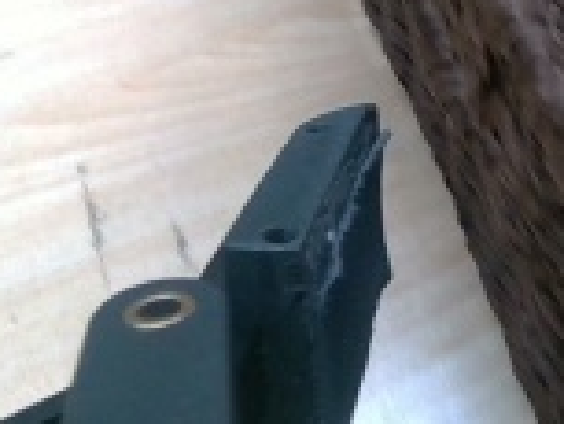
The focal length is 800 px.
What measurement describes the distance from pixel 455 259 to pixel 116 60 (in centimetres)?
13.2

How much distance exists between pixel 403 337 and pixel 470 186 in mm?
44

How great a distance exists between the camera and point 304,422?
0.268 feet

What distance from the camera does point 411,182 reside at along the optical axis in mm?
231

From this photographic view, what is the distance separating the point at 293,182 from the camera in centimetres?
8.8

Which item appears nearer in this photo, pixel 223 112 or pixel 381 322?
pixel 381 322

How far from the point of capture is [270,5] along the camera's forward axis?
277mm

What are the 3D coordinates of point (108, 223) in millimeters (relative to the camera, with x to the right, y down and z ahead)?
(-47, 2, 245)

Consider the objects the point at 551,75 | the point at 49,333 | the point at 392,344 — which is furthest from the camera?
the point at 49,333

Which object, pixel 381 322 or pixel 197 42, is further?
pixel 197 42

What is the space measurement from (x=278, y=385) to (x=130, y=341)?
1.7 centimetres

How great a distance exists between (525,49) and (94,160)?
0.18 m

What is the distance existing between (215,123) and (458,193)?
0.08m

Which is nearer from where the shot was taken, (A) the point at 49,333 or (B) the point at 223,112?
(A) the point at 49,333

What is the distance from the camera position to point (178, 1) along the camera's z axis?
0.935 ft

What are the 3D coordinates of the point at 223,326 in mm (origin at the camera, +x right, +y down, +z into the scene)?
(-4, 9, 70)

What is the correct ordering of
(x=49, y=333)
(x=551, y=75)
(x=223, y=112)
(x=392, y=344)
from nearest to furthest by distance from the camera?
(x=551, y=75), (x=392, y=344), (x=49, y=333), (x=223, y=112)

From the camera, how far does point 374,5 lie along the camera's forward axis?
0.25m

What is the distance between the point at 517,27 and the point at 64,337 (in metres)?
0.16

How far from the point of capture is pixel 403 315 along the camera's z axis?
0.21m

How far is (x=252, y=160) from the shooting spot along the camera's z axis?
0.808 feet

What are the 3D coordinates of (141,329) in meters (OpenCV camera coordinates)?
(-0.011, 0.009, 0.071)

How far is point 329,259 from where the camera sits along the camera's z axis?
0.08 m
